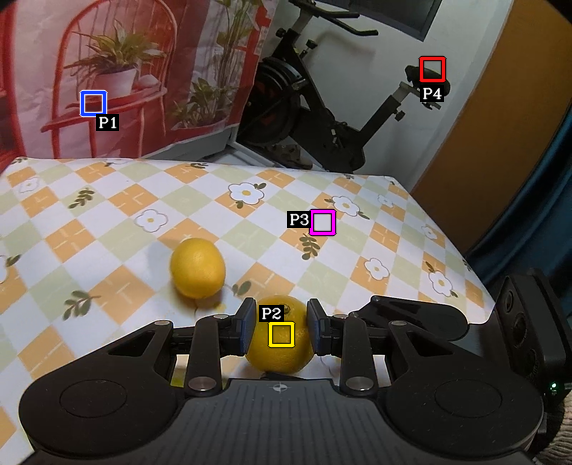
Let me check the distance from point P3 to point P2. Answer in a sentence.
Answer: The real-world distance between point P3 and point P2 is approximately 28.1 centimetres.
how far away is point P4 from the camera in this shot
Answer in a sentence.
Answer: Along the camera's viewing axis, point P4 is 96.2 centimetres out.
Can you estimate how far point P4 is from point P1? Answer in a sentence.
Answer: In the real scene, point P1 and point P4 are separated by 140.3 centimetres, point to point.
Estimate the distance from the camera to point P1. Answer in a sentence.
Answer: In camera coordinates, point P1 has a depth of 53.0 centimetres.
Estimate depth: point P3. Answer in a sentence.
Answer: Looking through the camera, point P3 is about 40.5 centimetres away.
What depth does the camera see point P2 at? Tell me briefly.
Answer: Point P2 appears at a camera distance of 14.4 centimetres.
